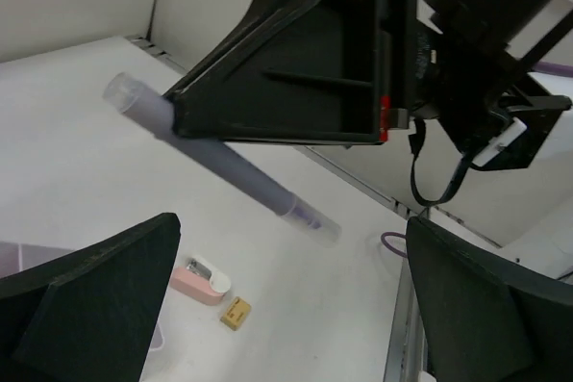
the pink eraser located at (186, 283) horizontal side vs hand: Left.
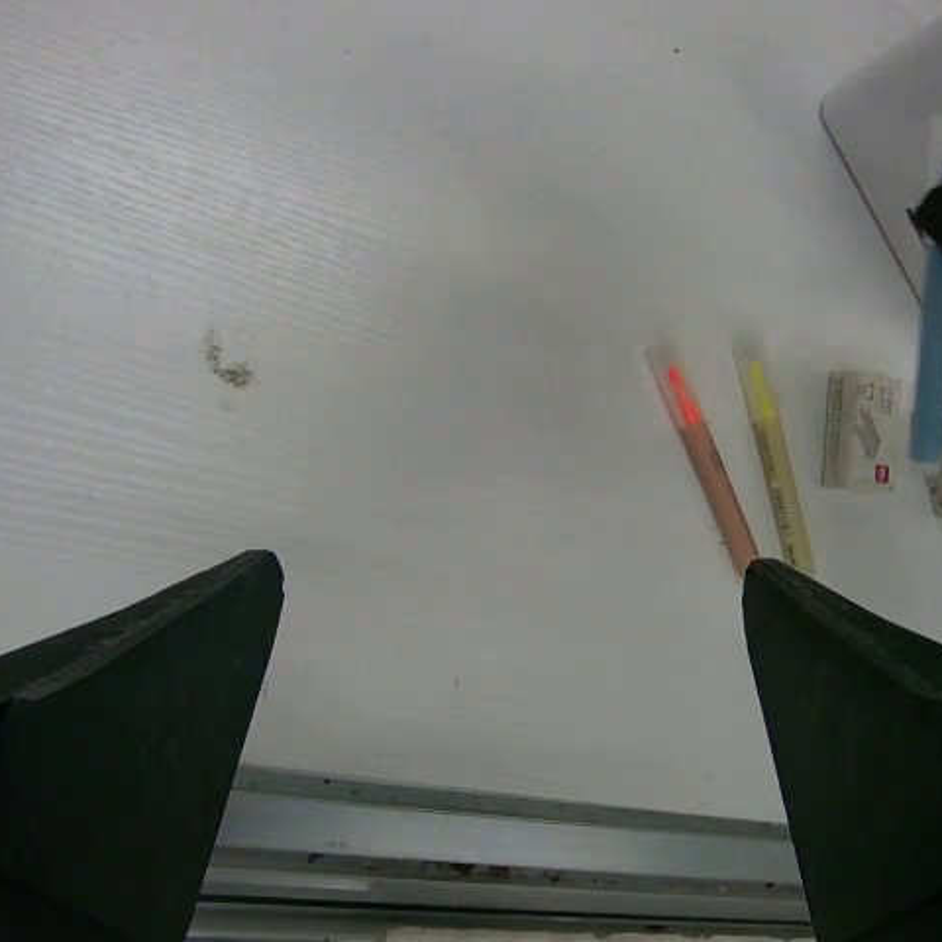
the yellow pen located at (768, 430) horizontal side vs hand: Right.
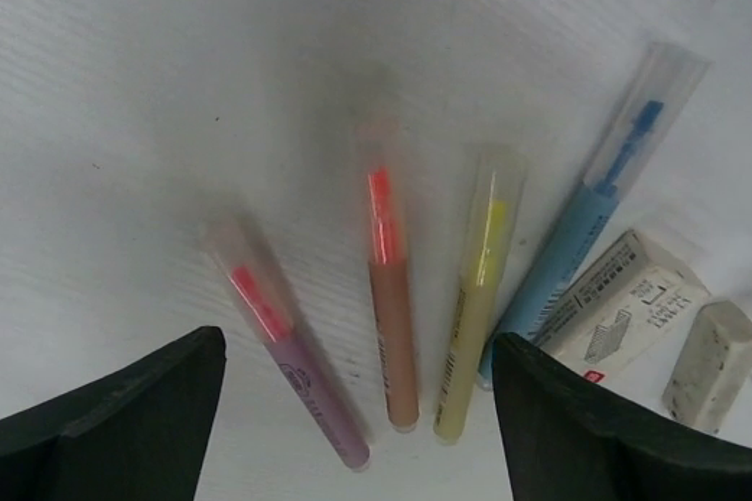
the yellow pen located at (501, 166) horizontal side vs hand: Right.
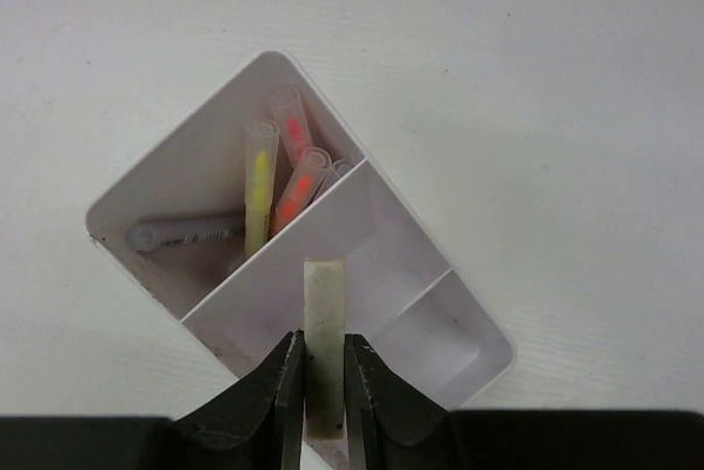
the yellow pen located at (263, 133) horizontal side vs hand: Left.
